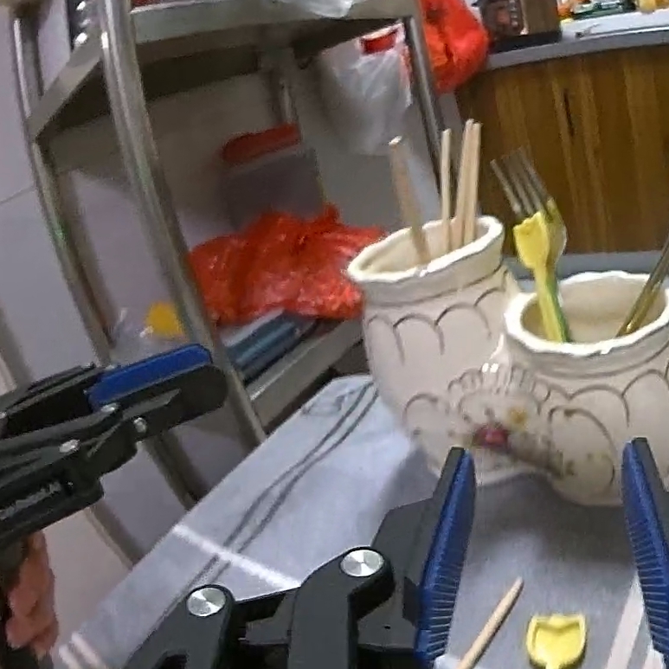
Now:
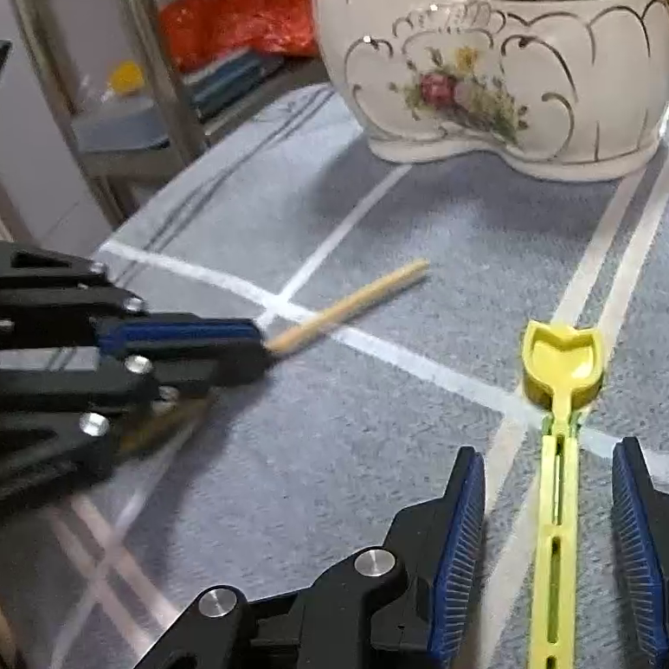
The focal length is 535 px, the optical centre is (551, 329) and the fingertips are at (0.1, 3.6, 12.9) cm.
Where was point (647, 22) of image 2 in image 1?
out of view
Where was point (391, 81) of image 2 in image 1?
[450, 429]
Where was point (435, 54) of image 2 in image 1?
[488, 410]
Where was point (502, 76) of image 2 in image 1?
[550, 436]
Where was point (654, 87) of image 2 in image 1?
out of view
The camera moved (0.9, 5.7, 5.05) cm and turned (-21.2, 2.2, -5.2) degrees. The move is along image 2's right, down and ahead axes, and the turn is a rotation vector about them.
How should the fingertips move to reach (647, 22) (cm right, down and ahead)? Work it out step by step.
Match in image 1: out of view, so can't triangulate
Estimated depth ≈ 17.8 cm
Right of the camera ≈ 3.7 cm
Down from the camera ≈ -11.8 cm
Offset = (right, down, depth) - fingertips = (3.7, -11.8, 17.8) - (0.1, 3.6, 12.9) = (3.6, -15.4, 4.9) cm
Between the fingers? no
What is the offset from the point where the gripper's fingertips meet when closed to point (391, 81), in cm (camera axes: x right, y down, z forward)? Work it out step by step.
Match in image 1: (450, 429)
Lens distortion: too large to triangulate
Estimated depth ≈ 21.1 cm
Right of the camera ≈ -7.1 cm
Down from the camera ≈ -11.0 cm
Offset = (right, down, depth) - fingertips = (-7.1, -11.0, 21.1) - (0.1, 3.6, 12.9) = (-7.2, -14.6, 8.2) cm
Between the fingers? no
